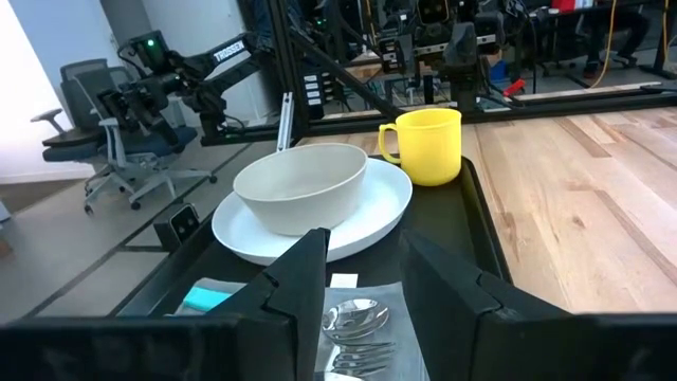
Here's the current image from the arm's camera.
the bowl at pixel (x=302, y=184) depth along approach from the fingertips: 0.379 m.
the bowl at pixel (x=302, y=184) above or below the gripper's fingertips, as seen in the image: Above.
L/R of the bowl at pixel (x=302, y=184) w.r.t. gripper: Left.
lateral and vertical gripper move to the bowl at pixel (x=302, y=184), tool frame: 0.062 m to the left, 0.112 m down.
